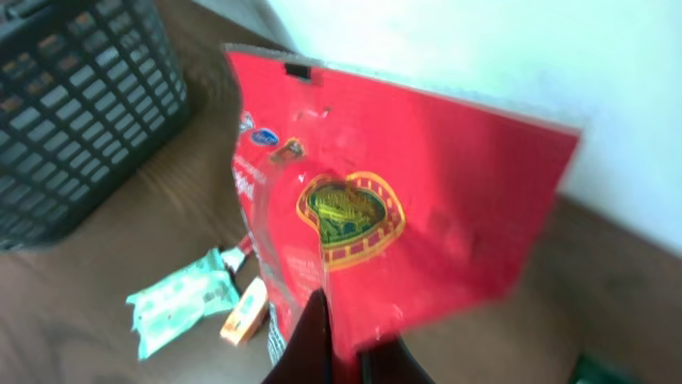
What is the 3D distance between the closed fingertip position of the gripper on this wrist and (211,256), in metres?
0.419

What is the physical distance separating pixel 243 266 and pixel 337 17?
389 millimetres

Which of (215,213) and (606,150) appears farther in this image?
(215,213)

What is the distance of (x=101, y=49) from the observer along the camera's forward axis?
388 millimetres

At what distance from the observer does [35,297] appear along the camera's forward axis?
1.545ft

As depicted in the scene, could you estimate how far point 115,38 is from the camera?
0.394 m

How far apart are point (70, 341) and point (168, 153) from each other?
0.293 meters

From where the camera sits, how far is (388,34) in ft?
1.581

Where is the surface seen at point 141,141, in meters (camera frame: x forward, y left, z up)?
(0.518, 0.296, 0.074)

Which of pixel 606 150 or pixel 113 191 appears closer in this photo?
pixel 606 150

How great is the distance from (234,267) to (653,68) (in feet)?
1.662

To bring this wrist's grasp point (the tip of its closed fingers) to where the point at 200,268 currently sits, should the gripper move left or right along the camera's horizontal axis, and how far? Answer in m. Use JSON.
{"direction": "left", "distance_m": 0.181}

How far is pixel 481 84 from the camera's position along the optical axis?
44.9 centimetres

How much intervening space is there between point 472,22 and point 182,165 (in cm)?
46.0

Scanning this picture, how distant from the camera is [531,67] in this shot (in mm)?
390

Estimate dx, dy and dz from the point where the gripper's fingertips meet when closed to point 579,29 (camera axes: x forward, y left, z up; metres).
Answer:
(0.237, -0.234, 0.191)

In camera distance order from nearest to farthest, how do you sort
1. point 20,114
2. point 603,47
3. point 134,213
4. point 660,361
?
1. point 603,47
2. point 20,114
3. point 660,361
4. point 134,213

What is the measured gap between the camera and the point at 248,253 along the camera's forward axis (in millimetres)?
477

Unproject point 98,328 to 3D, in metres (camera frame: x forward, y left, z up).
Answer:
(0.450, 0.315, -0.181)

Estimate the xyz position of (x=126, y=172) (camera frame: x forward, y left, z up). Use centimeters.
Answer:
(52.9, 32.6, 2.8)

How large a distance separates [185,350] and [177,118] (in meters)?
0.563

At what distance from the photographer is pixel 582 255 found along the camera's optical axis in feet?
1.525

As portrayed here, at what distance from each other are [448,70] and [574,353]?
387mm

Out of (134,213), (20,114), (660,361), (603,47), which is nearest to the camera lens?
(603,47)

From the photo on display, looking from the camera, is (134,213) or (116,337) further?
(134,213)

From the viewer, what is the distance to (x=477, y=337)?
0.083 m

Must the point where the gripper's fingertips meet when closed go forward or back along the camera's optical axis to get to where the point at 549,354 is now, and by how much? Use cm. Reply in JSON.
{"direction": "back", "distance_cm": 3.5}
